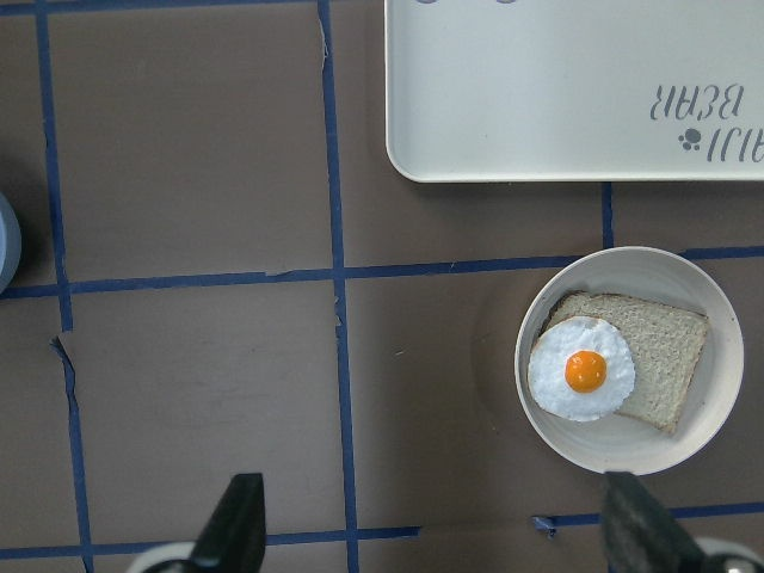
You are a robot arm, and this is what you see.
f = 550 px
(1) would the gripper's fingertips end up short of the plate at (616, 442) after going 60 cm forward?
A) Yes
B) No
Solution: B)
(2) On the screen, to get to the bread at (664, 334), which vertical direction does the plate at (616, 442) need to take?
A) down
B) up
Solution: B)
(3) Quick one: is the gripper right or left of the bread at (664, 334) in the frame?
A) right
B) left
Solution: B)
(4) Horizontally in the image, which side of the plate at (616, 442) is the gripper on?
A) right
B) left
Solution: B)
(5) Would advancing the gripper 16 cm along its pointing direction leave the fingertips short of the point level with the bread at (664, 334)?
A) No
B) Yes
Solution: B)
